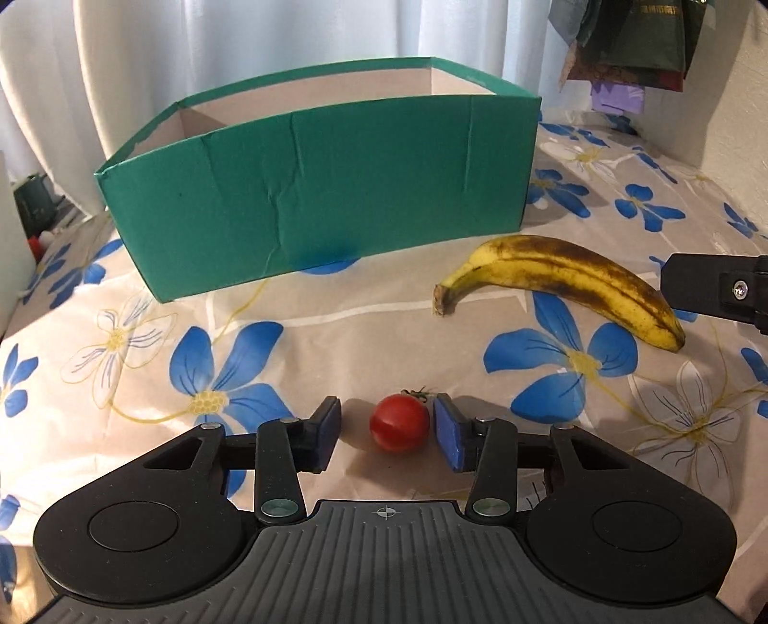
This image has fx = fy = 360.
Q1. Relative to the green box @ 254,178, is the camera's pointing error a leftward one?
A1. no

Q2. If the camera pans left, will the green box @ 254,178 drift toward the middle of the frame?
A2. yes

